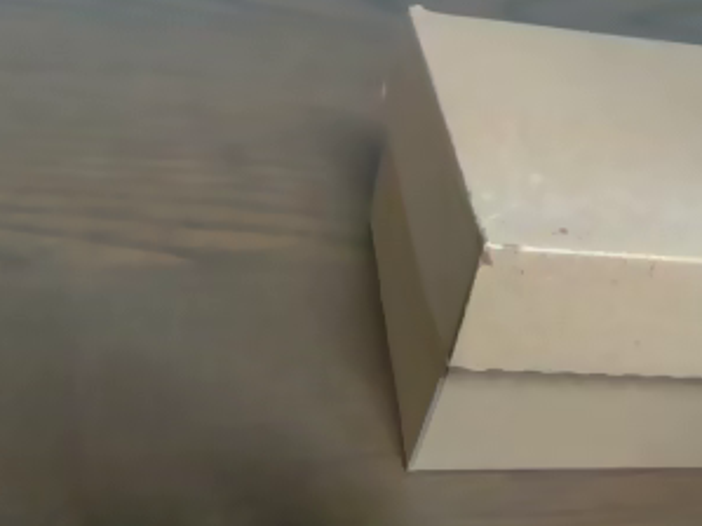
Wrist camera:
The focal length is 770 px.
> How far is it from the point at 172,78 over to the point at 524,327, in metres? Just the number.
0.283
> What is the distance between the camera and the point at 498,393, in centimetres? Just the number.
22.7
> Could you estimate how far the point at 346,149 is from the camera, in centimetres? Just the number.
38.9
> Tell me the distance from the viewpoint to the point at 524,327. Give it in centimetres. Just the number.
19.6
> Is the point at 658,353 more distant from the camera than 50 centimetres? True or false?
false
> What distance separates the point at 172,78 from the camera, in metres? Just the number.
0.414
